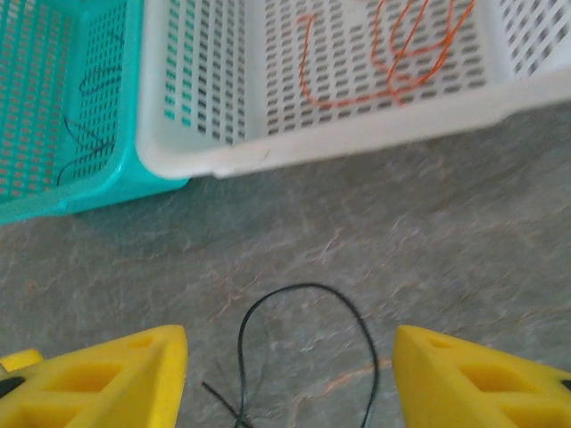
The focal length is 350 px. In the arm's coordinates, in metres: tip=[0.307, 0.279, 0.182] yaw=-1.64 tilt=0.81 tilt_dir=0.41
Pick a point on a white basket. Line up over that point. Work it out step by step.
White basket: at (225, 111)
Where the gripper would land: (394, 315)
Offset right in the image: about -0.114 m
Offset up in the image: about 0.158 m
Image right, in the arm's axes = (cos(yaw), sin(yaw)) = (cos(-1.64), sin(-1.64)) = (-0.069, -0.998)
Image up, in the arm's axes = (-sin(yaw), cos(yaw)) = (0.998, -0.069)
Move = offset right * image right + offset up * image up = -0.114 * (-0.069, -0.998) + 0.158 * (0.998, -0.069) = (0.166, 0.103) m
New position = tip + move = (0.307, 0.279) + (0.166, 0.103) = (0.473, 0.382) m
Distance to move = sqrt(0.166^2 + 0.103^2) = 0.195 m
Lined up to begin with (within 0.02 m)? 0.195 >= 0.02, so no
